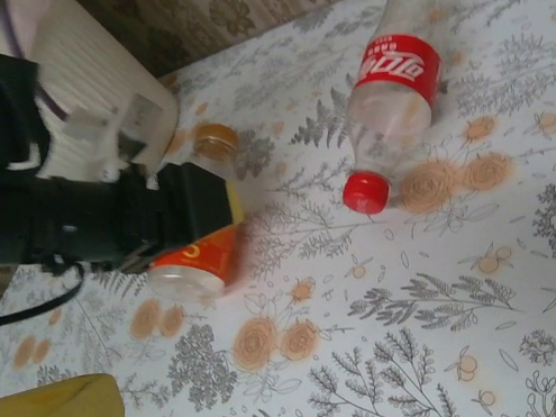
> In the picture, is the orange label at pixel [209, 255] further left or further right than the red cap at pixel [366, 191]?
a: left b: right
a
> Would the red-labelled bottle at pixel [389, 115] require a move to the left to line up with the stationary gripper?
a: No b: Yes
b
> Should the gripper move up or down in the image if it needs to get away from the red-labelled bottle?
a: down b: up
a
